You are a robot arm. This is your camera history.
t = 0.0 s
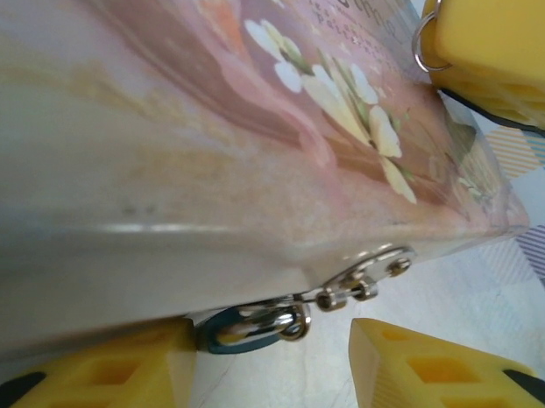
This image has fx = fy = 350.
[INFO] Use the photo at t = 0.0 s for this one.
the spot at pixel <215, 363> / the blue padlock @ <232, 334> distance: 0.031 m.
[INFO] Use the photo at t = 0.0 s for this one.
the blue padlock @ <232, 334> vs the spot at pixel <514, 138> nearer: The blue padlock @ <232, 334>.
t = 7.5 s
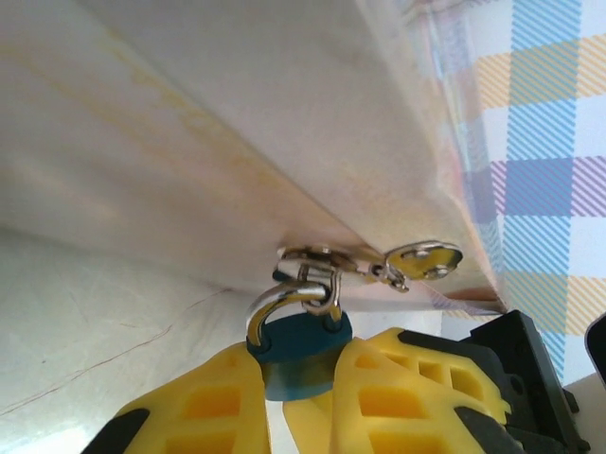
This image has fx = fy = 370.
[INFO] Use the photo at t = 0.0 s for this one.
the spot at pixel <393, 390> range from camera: 0.063 m.
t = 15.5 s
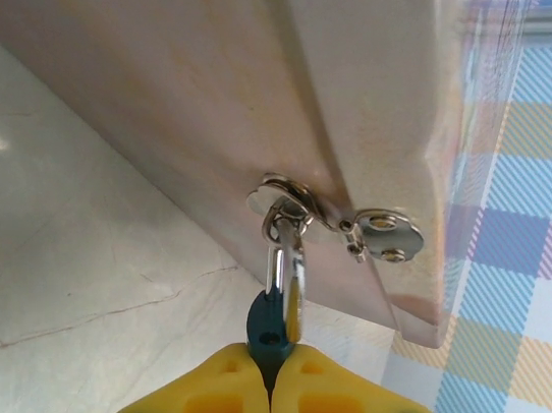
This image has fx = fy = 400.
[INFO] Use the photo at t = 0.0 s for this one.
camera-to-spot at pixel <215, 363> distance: 0.112 m.
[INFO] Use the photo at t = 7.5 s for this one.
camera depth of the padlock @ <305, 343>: 0.083 m.
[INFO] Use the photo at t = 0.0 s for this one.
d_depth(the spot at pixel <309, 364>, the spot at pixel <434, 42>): 0.050 m.
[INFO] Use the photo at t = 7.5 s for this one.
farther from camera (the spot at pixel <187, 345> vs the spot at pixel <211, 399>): The spot at pixel <187, 345>.
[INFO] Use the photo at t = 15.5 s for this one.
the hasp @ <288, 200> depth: 0.078 m.
